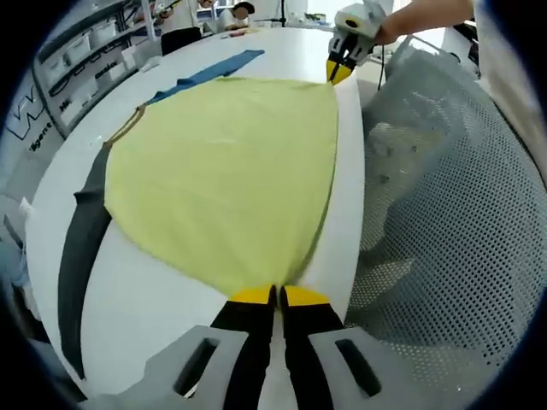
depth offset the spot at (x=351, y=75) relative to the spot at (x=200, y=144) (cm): 13.9
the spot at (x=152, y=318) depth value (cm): 11.1
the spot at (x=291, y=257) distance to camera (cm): 14.3
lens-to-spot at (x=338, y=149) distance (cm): 20.2
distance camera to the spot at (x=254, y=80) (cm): 30.2
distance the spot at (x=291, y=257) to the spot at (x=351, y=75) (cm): 46.0
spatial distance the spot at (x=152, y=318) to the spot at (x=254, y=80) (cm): 40.7
